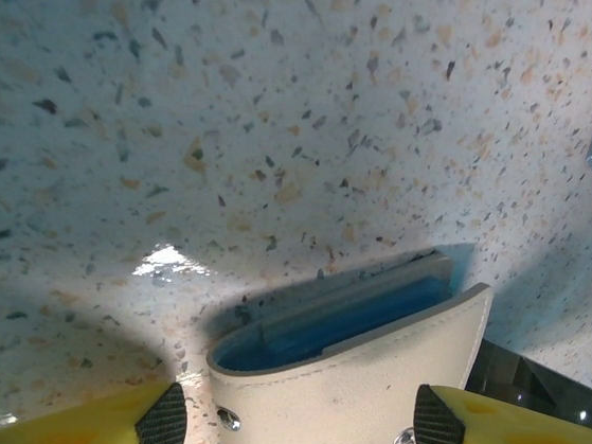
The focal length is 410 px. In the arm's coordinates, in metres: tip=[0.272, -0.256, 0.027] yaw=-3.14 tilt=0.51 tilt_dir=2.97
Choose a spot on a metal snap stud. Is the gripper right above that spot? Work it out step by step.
Metal snap stud: at (229, 419)
Spot straight below the gripper: (296, 399)
Error right in the picture ~ -0.015 m
Error up in the picture ~ -0.003 m
Picture right, in the arm's axes = (cos(yaw), sin(yaw)) = (cos(-3.14), sin(-3.14)) = (-1.000, -0.002)
Picture up, in the arm's axes = (-sin(yaw), cos(yaw)) = (0.002, -1.000)
Move = error right * picture right + error up * picture up = -0.015 * (-1.000, -0.002) + (-0.003) * (0.002, -1.000) = (0.015, 0.003) m
New position = tip + move = (0.272, -0.256) + (0.015, 0.003) = (0.287, -0.253) m
Distance to move = sqrt(0.015**2 + 0.003**2) = 0.015 m
Lined up (within 0.02 m)? 0.015 < 0.02, so yes
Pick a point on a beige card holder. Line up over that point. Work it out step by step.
Beige card holder: at (317, 437)
Spot straight below the gripper: (296, 399)
Error right in the picture ~ 0.006 m
Error up in the picture ~ -0.018 m
Picture right, in the arm's axes = (cos(yaw), sin(yaw)) = (cos(-3.14), sin(-3.14)) = (-1.000, -0.002)
Picture up, in the arm's axes = (-sin(yaw), cos(yaw)) = (0.002, -1.000)
Move = error right * picture right + error up * picture up = 0.006 * (-1.000, -0.002) + (-0.018) * (0.002, -1.000) = (-0.006, 0.018) m
New position = tip + move = (0.272, -0.256) + (-0.006, 0.018) = (0.266, -0.238) m
Distance to move = sqrt((-0.006)**2 + 0.018**2) = 0.019 m
Lined up already (within 0.02 m)? 0.019 < 0.02, so yes
